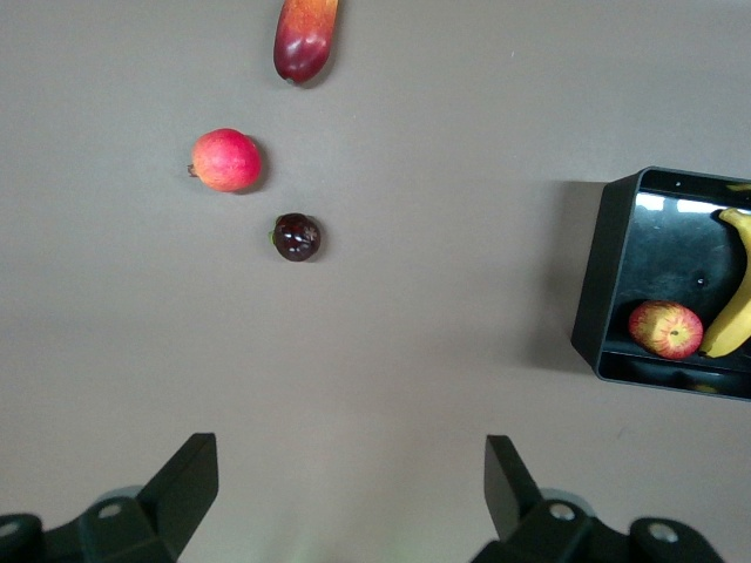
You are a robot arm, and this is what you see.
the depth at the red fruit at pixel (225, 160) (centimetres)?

53.5 cm from the camera.

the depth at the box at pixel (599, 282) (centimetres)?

55.3 cm from the camera.

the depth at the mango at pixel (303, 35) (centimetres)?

51.7 cm from the camera.

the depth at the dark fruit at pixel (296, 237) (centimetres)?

55.7 cm from the camera.

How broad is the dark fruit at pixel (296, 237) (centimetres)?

It's about 5.9 cm across.

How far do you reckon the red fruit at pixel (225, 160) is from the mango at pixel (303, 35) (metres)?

My estimate is 0.168 m.

